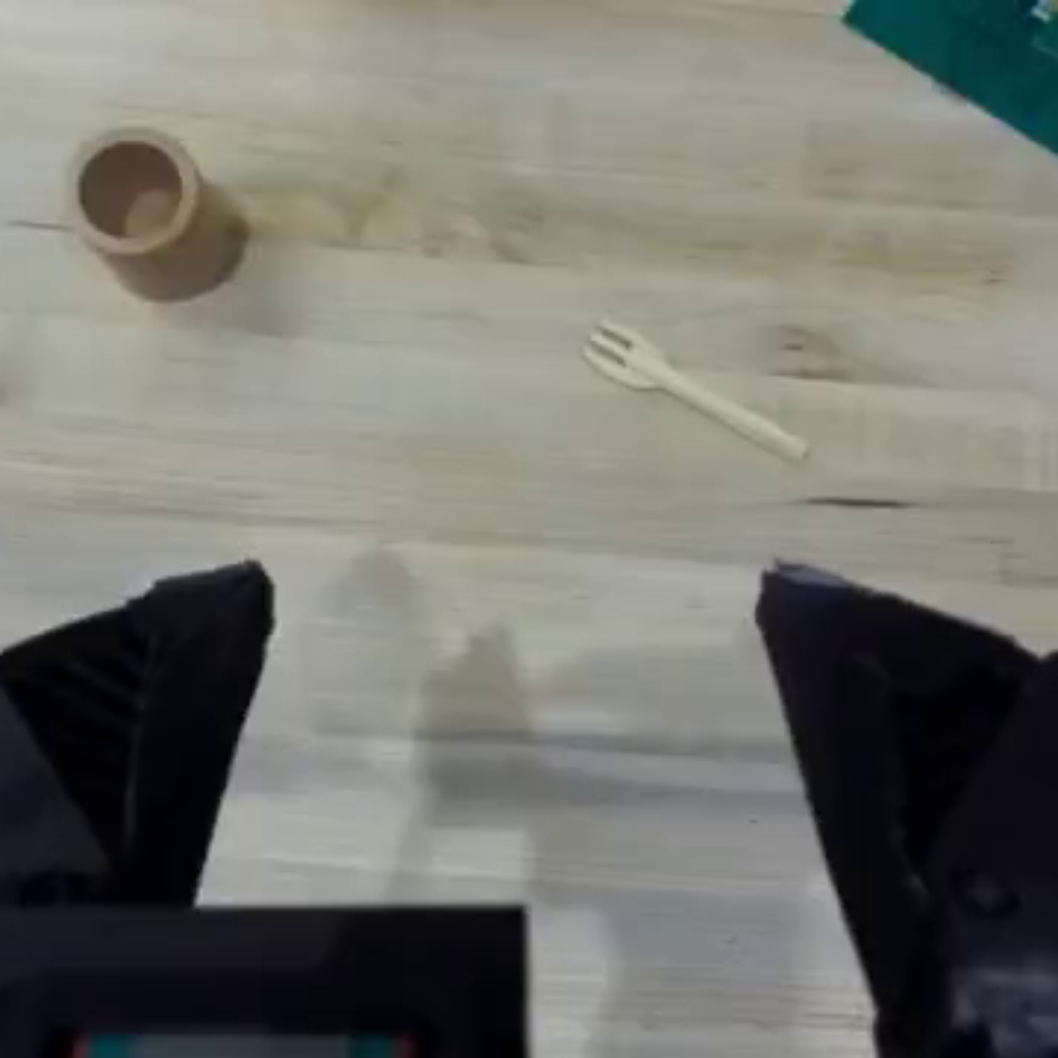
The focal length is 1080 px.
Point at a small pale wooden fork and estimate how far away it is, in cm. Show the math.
Position in the image: (624, 354)
Edge pixels: (588, 338), (806, 447)
Size in the image = √((806 − 588)² + (447 − 338)²) = 244 px
Actual size ≈ 11.3 cm
Depth = focal length × actual size / size in the image = 1080 × 11.3 / 244 = 50.0 cm
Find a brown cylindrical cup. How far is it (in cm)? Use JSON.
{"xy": [154, 218], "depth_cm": 48.7}
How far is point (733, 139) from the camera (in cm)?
52.6
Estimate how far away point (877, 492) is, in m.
0.501
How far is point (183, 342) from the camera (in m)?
0.501
